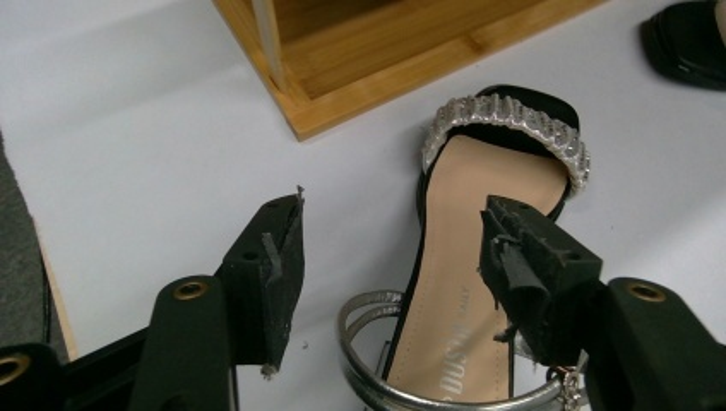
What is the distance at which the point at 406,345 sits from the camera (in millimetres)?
152

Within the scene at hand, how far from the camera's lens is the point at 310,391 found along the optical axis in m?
0.19

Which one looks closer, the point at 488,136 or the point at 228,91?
the point at 488,136

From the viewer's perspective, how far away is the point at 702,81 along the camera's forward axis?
0.910ft

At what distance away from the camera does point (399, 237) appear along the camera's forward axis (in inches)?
8.84

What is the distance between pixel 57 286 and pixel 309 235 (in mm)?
139

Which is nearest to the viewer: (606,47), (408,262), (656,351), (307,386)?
(656,351)

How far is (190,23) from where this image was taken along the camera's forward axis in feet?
0.93

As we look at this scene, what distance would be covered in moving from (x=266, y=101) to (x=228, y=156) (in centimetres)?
4.9

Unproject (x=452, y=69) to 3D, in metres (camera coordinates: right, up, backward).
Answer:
(0.066, 0.101, -0.274)

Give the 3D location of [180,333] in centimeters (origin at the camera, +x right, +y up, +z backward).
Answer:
(-2.9, -2.0, -5.9)

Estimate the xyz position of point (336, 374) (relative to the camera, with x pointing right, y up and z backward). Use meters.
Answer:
(-0.014, -0.087, -0.192)

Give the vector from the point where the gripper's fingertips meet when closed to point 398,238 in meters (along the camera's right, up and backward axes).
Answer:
(0.011, -0.012, -0.110)

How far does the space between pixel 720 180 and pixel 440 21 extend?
0.23m

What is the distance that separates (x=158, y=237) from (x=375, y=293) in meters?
0.13

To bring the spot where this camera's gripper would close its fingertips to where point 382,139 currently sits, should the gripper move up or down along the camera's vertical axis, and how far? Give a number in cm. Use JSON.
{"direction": "up", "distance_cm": 5.2}

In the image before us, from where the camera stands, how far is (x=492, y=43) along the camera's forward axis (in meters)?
0.28

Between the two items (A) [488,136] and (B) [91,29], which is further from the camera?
(B) [91,29]

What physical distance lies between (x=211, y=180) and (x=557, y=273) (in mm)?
210

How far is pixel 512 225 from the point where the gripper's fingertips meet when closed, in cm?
3.5

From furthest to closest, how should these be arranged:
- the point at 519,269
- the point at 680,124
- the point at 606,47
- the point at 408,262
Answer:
the point at 606,47
the point at 680,124
the point at 408,262
the point at 519,269

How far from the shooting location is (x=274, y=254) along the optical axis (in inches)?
3.05

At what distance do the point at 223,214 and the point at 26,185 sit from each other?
0.12 metres

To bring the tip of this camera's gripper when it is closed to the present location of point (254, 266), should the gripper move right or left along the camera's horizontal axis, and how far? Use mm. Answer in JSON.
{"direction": "left", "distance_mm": 30}

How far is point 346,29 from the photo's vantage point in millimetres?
284

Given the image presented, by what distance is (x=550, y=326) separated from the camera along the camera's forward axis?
74 mm
